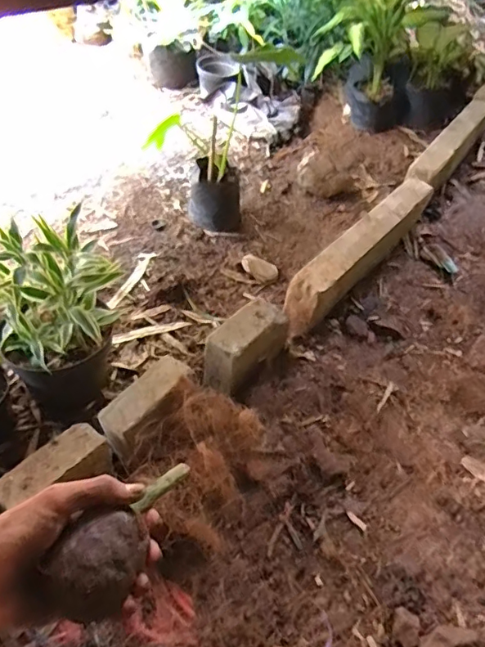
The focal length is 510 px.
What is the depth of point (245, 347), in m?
0.99
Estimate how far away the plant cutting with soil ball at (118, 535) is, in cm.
36.9
